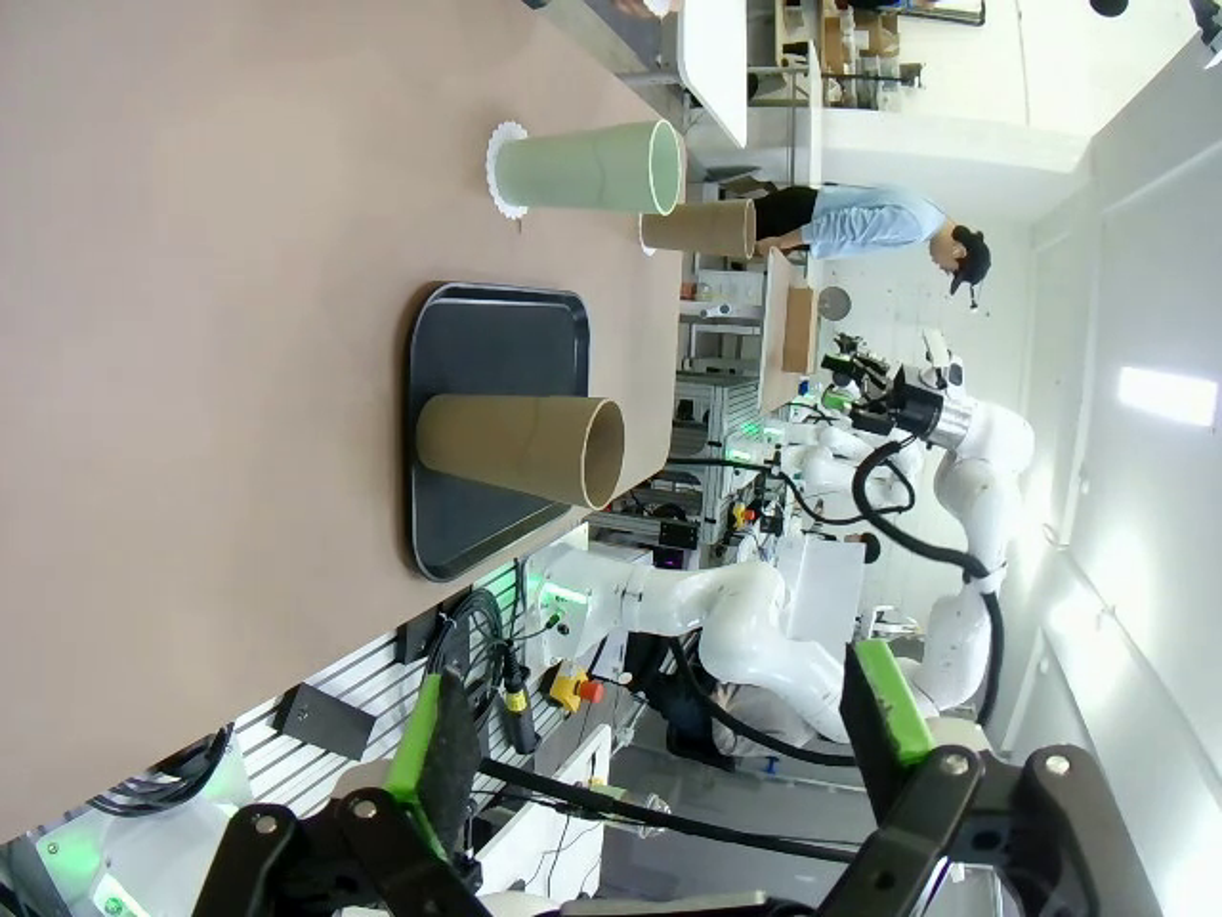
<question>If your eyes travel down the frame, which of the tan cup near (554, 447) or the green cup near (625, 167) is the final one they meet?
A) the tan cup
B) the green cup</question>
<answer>A</answer>
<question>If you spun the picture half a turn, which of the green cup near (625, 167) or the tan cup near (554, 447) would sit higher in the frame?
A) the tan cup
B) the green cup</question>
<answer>A</answer>
